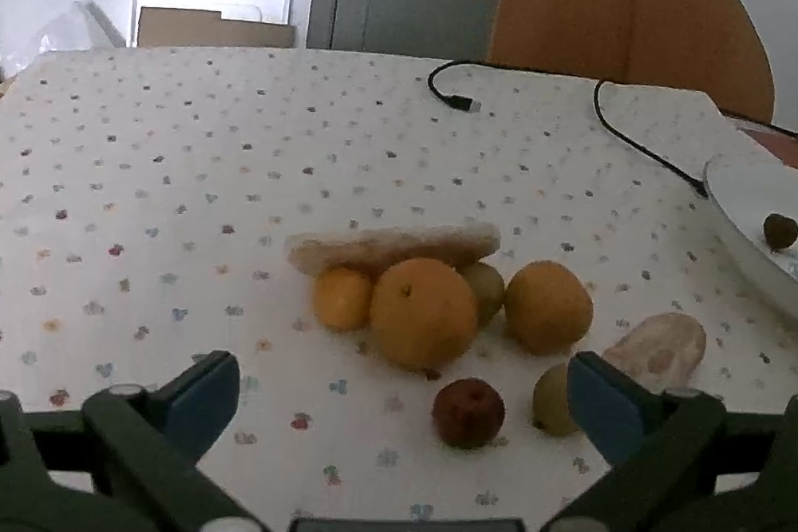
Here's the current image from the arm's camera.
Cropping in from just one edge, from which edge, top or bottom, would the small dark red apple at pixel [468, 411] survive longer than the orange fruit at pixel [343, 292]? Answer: Top
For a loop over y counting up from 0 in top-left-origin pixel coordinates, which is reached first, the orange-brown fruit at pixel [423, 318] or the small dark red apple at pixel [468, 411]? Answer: The orange-brown fruit
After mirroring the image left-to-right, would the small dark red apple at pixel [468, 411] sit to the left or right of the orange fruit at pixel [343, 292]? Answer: Left
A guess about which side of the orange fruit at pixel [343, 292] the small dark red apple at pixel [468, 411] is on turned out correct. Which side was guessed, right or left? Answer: Right
